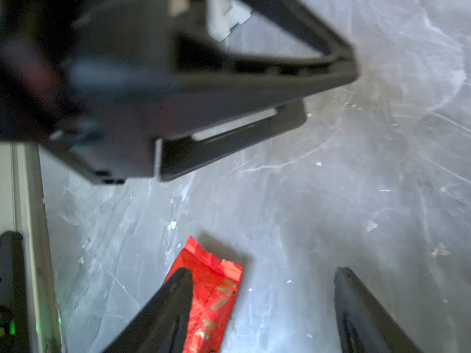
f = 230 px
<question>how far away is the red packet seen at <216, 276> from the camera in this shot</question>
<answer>18 cm</answer>
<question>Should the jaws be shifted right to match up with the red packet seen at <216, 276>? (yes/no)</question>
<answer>no</answer>
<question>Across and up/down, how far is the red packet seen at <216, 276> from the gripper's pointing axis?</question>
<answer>3 cm left; 7 cm down</answer>
